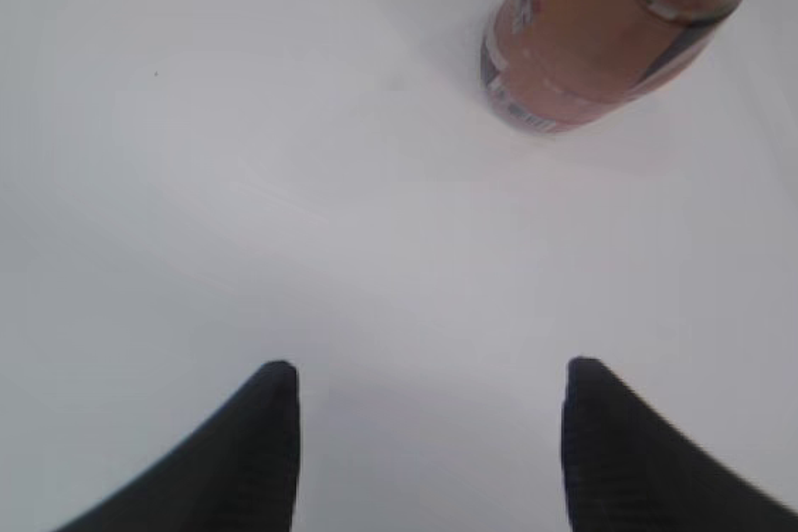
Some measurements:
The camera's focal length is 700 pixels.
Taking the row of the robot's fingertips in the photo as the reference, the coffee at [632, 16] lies above it.
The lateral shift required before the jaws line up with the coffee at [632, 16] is 5.2 cm to the right.
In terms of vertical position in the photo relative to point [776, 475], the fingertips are further up.
